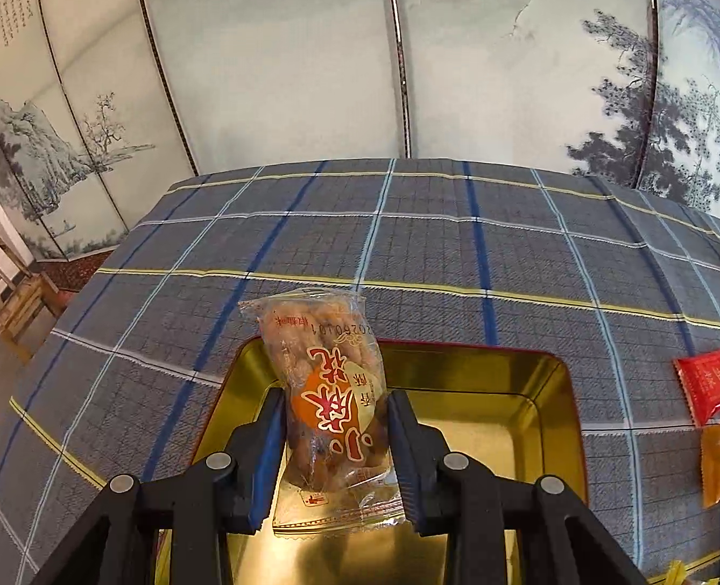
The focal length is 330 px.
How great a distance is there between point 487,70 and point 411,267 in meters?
0.44

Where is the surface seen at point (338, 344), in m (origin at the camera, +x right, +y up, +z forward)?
(-0.007, -0.017, 0.111)

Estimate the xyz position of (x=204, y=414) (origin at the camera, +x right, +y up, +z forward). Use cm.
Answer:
(-10.5, -8.2, 19.5)

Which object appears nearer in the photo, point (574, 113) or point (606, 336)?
point (606, 336)

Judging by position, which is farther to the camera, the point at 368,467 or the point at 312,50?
the point at 312,50

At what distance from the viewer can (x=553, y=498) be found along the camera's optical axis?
56 mm

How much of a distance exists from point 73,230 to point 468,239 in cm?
145.6

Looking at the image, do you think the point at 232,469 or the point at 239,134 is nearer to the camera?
the point at 232,469

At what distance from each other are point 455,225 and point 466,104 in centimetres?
34.3

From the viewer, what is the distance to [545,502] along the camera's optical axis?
0.06m

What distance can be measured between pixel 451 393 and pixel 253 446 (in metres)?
0.14

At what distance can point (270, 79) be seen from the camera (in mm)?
529

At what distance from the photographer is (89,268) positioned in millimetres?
1130

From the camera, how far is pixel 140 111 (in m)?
0.60

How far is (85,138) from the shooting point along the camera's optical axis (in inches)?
27.53

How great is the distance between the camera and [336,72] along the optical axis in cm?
51.0

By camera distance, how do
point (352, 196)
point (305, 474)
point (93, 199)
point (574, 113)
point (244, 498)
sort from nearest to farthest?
point (244, 498) → point (305, 474) → point (352, 196) → point (574, 113) → point (93, 199)

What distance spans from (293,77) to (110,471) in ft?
2.13

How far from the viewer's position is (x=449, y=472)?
69 millimetres

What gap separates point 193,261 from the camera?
327 millimetres

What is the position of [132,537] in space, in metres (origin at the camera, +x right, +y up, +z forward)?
(-0.046, -0.050, 0.041)

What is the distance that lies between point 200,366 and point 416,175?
34.3 cm

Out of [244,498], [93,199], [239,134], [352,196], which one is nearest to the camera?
[244,498]
